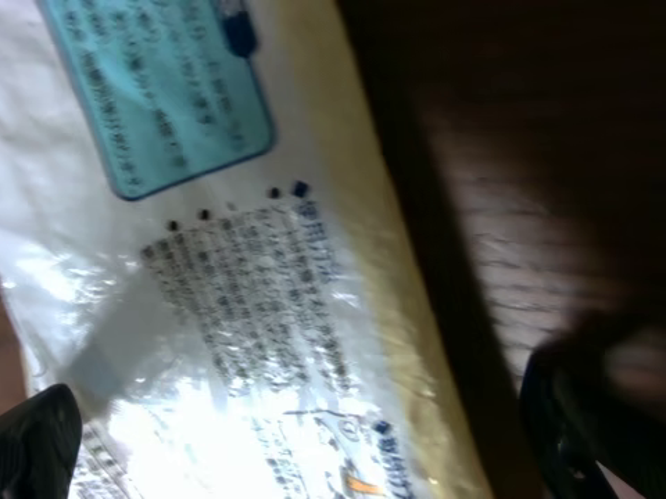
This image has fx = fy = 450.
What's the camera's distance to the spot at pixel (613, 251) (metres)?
0.082 metres

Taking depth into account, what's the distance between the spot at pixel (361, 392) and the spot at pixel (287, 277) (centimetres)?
2.6 centimetres

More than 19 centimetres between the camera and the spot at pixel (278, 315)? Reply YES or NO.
NO

